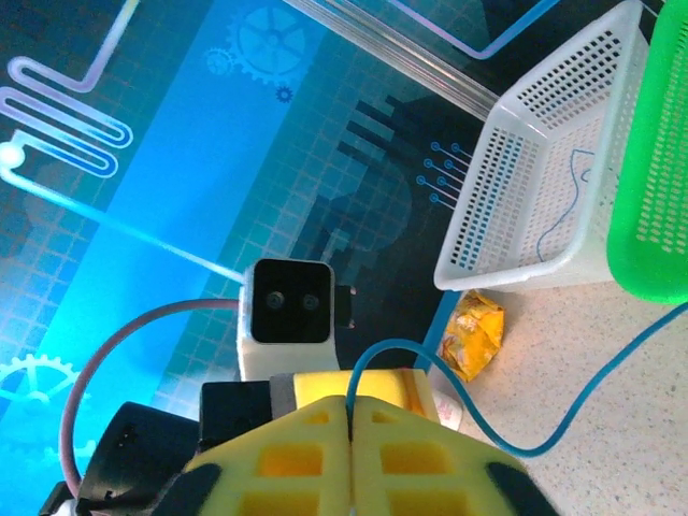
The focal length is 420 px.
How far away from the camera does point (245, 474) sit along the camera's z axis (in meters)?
0.062

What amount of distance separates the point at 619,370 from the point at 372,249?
456 mm

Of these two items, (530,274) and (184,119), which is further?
(184,119)

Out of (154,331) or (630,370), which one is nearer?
(630,370)

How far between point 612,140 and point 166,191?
631 millimetres

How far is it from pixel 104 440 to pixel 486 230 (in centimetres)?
56.1

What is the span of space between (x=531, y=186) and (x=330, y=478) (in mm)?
685

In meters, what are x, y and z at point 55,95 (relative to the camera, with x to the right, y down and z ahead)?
(-0.457, -0.264, 0.656)

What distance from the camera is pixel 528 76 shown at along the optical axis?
622 millimetres

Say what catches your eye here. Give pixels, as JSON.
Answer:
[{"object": "blue cable", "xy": [516, 449]}]

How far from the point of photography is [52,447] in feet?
2.169

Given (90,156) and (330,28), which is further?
(330,28)

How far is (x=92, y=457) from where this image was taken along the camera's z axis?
8.22 inches

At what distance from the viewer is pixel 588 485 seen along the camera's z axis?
1.251 ft

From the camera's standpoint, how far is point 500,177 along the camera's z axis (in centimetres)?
66.1

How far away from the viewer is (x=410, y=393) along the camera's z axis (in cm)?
11.8

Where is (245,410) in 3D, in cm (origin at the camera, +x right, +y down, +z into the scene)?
(-4.2, 6.2, 17.5)

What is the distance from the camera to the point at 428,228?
0.811 metres
